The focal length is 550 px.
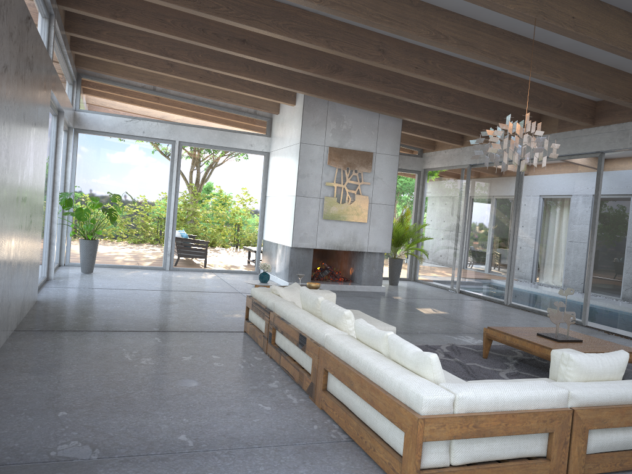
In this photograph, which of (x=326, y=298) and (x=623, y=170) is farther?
(x=623, y=170)

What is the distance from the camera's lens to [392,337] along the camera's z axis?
11.2 ft

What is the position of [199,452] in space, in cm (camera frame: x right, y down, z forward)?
(-65, 120, 304)

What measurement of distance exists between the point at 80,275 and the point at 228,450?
735 centimetres

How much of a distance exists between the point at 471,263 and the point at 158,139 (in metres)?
6.95

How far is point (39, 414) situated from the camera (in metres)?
3.38

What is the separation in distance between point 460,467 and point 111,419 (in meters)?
2.10

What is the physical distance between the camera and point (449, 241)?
1212cm

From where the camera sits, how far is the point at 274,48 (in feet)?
25.9

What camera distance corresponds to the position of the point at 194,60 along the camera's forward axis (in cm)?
866

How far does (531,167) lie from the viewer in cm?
999

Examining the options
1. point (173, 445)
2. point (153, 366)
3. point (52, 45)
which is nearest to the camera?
point (173, 445)

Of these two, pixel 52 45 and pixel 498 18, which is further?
pixel 52 45

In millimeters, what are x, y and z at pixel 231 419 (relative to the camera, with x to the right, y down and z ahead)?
(-548, 1186, 3561)

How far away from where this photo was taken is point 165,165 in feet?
36.9

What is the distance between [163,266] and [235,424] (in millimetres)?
8297

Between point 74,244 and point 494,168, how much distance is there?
8.45m

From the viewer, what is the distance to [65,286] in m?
8.27

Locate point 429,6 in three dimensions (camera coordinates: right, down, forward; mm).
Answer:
(1256, -2557, 6072)

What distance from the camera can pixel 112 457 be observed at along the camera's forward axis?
291cm

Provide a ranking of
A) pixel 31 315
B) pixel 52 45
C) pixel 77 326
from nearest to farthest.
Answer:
pixel 77 326, pixel 31 315, pixel 52 45

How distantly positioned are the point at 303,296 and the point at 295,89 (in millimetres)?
5211

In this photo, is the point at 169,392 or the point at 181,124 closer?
the point at 169,392
